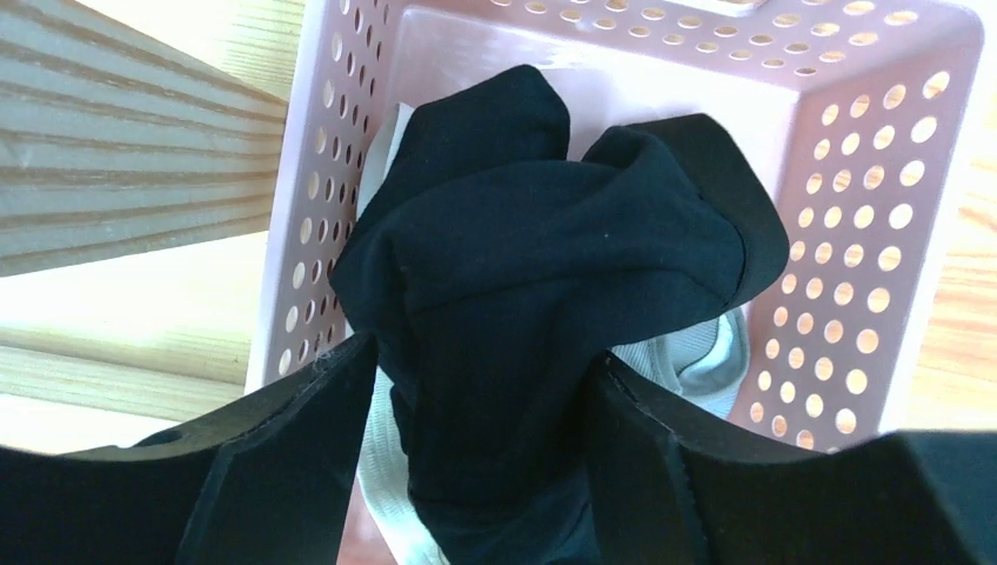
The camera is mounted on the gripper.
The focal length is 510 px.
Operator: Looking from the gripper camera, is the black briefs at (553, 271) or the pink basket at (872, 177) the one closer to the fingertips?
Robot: the black briefs
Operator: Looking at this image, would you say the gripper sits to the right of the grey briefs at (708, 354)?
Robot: no
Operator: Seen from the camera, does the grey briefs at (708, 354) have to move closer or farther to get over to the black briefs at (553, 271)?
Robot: closer
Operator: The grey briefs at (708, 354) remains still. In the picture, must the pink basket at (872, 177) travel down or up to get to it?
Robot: down
